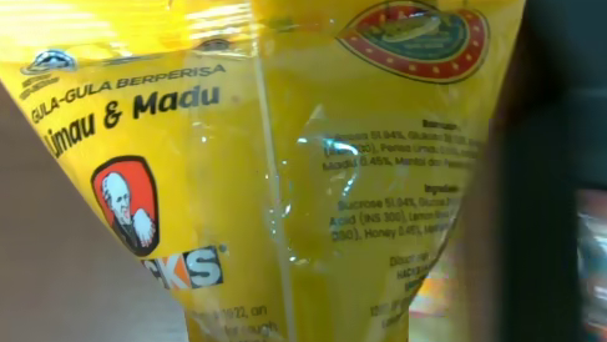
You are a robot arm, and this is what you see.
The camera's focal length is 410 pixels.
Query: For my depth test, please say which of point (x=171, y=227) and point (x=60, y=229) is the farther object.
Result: Point (x=60, y=229).
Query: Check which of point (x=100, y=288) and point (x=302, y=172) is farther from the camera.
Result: Point (x=100, y=288).
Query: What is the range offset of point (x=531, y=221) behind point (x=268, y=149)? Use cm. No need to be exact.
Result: 19 centimeters.
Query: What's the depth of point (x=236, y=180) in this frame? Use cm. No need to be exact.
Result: 7 centimeters.
